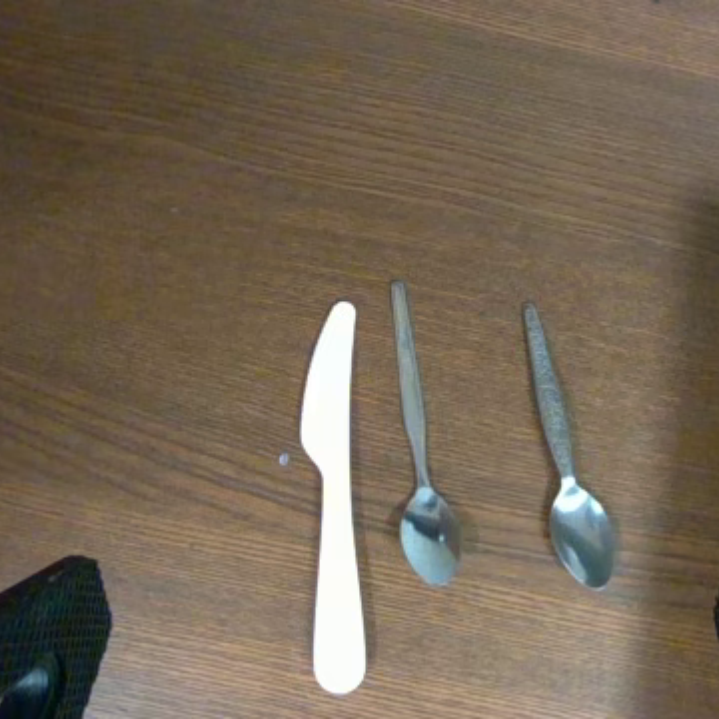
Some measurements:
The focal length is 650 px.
Sideways distance, fingertips to the steel spoon at <582, 528>, in metres? Answer: 0.076 meters to the right
Is the white knife less than 0.1 meters from the gripper's fingertips? Answer yes or no. Answer: no
What's the approach distance from the fingertips to the steel spoon at <582, 528>, in metres? Answer: about 0.163 meters
